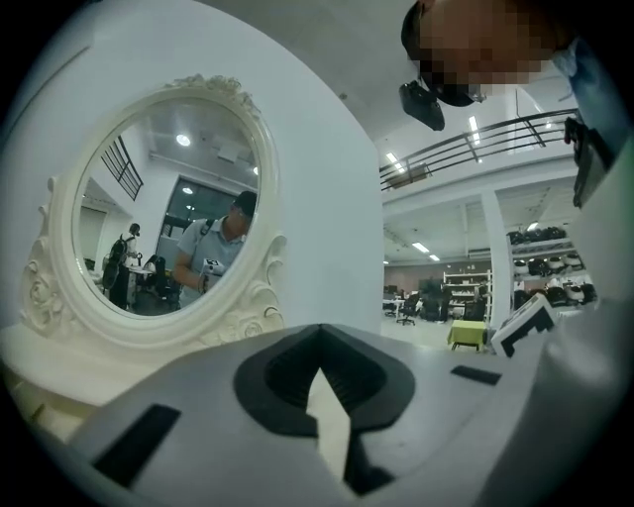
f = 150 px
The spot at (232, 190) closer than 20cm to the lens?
nope

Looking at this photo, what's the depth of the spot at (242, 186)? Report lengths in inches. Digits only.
12.9

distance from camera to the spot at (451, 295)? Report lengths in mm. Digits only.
4071

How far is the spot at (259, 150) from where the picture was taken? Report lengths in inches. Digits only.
13.4

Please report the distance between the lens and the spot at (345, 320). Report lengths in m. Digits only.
0.502

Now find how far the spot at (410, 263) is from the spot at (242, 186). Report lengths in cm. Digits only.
612.7

